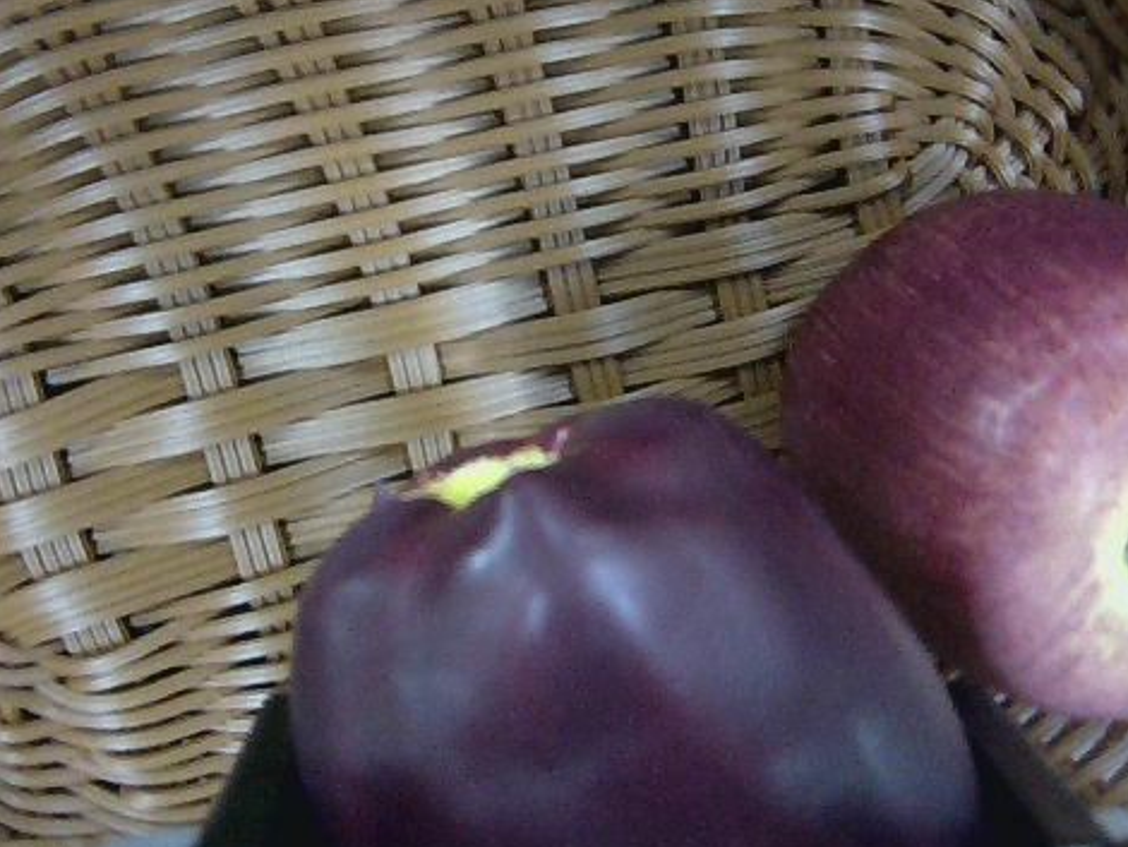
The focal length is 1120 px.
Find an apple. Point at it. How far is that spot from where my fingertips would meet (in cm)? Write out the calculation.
Where the fingertips would meet: pixel (619, 725), depth ≈ 16.0 cm
Apple: pixel (1042, 394), depth ≈ 15.0 cm
Ahead = object depth − fingertip depth = 15.0 − 16.0 = -1.0 cm
Right of the fingertips ≈ 5.6 cm
Down from the fingertips ≈ -4.8 cm
Straight-line distance = √(ahead² + right² + down²) = √((-1.0)² + 5.6² + (-4.8)²) = 7.4 cm
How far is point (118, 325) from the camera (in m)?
0.19
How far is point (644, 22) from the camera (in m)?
0.19
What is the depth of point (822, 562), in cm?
12.9
